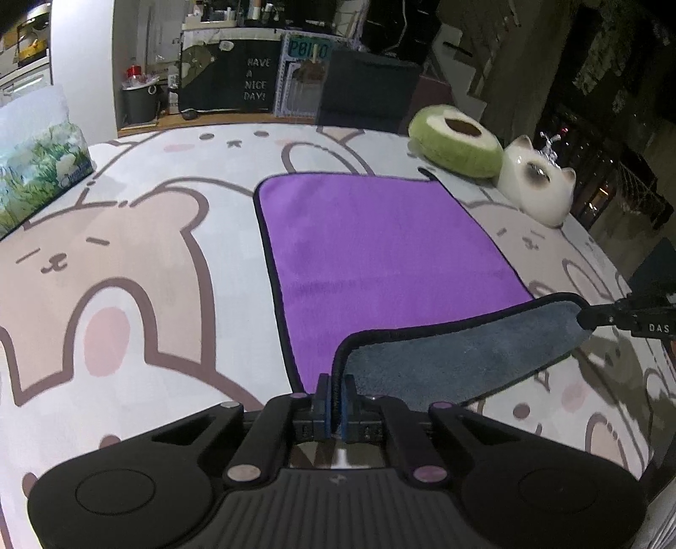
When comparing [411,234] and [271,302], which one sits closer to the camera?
[271,302]

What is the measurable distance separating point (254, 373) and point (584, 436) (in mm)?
319

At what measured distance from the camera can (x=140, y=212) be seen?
28.1 cm

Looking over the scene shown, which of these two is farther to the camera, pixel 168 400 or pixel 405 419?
pixel 168 400

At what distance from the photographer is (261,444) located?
0.239 feet

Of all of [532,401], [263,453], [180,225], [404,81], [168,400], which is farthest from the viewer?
[404,81]

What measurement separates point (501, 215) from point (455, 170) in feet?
0.361

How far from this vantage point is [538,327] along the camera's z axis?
23.5 centimetres

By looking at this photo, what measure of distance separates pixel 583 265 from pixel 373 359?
0.488 m

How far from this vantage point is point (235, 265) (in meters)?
0.263

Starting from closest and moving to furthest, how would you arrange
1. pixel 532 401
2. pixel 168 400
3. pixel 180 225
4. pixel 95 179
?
pixel 168 400, pixel 532 401, pixel 180 225, pixel 95 179

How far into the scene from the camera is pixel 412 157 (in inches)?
19.31

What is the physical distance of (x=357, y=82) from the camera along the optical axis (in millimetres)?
918

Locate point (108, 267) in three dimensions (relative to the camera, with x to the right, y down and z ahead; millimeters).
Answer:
(-208, -38, 232)

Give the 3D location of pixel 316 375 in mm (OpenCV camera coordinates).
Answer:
(-14, 45, 211)

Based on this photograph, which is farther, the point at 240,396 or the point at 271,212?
the point at 271,212

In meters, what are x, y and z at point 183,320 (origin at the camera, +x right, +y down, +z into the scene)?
(-0.117, 0.009, 0.220)

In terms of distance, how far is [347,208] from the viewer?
1.110ft

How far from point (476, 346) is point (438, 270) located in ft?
0.368

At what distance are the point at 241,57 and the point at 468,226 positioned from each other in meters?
1.826

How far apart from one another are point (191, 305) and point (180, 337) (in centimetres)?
3.0

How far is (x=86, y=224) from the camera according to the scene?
0.838 ft

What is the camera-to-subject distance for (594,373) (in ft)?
0.922
